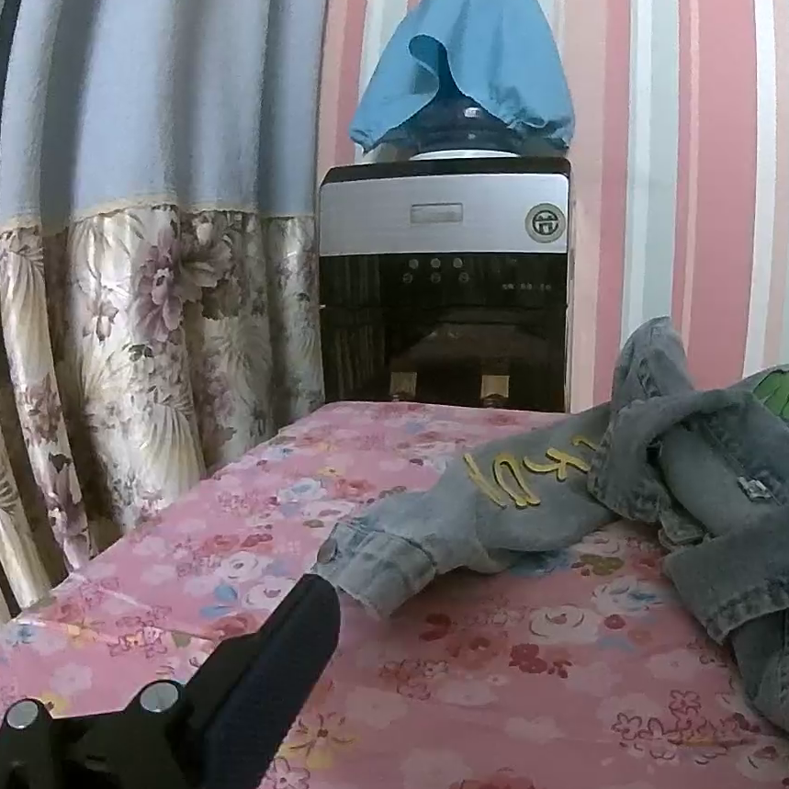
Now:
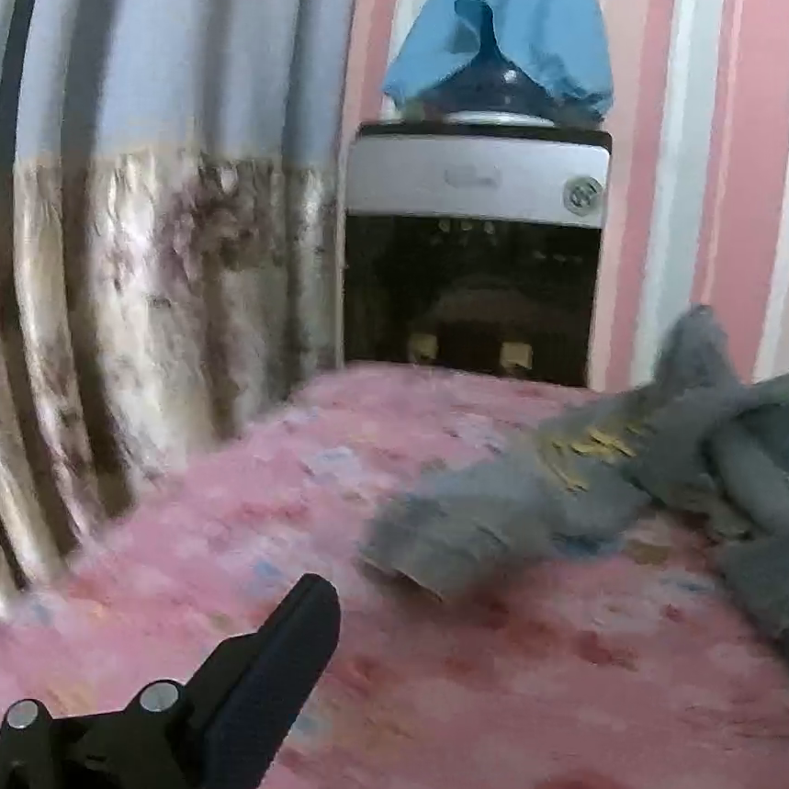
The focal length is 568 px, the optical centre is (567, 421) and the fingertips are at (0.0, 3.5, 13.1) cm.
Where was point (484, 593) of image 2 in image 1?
[426, 608]
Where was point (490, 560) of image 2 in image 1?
[420, 574]
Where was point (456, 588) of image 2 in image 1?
[388, 601]
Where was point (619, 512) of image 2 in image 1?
[569, 526]
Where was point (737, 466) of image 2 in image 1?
[684, 471]
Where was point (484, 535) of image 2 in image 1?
[414, 550]
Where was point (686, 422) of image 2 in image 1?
[635, 432]
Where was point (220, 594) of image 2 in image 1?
[184, 615]
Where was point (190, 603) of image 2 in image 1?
[156, 623]
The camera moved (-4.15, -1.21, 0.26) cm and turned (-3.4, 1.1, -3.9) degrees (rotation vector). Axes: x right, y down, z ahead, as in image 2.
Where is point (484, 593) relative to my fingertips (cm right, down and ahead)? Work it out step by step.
Same point in image 1: (426, 608)
Lens distortion: too large to triangulate
Estimated depth ≈ 28.4 cm
Right of the camera ≈ -4.3 cm
Down from the camera ≈ 8.9 cm
Offset = (right, down, depth) - fingertips = (-4.3, 8.9, 28.4) - (0.0, 3.5, 13.1) = (-4.3, 5.4, 15.3) cm
Between the fingers? no
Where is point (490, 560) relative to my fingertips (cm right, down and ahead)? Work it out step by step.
Same point in image 1: (420, 574)
Lens distortion: small
Without the rotation = (420, 574) rotated by (3.4, -1.1, 3.9) degrees = (402, 529)
Disparity in x = 402 - 490 = -88 px
Pixels from centre = 402 - 567 = -165 px
Depth = (focal length × move right - pixels from centre × move ahead) / disparity = (568 × (-4.15) - (-165) × 0.26) / (-88) = (-2357.2 - (-42.9)) / (-88) = -2314.3 / (-88) = 26.3 cm
Right of the camera ≈ -3.7 cm
Down from the camera ≈ 6.6 cm
Offset = (right, down, depth) - fingertips = (-3.7, 6.6, 26.3) - (0.0, 3.5, 13.1) = (-3.7, 3.1, 13.2) cm
Between the fingers? no
